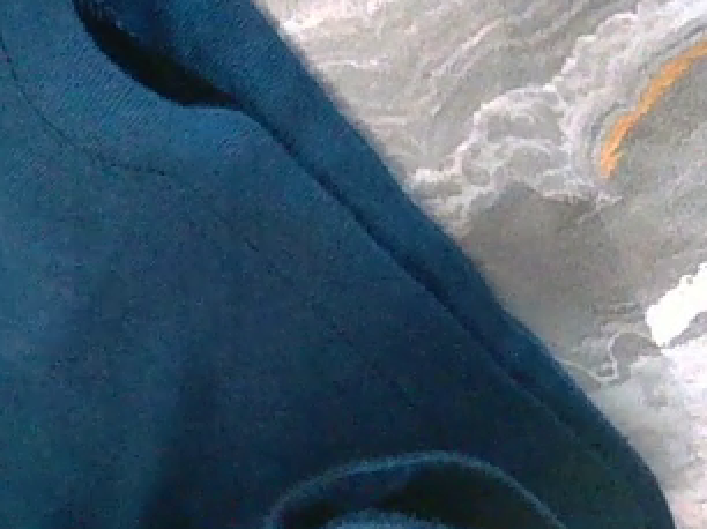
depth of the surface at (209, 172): 143 mm.
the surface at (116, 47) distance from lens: 138 mm.
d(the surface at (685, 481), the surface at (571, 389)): 25 mm.
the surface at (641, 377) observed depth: 141 mm.
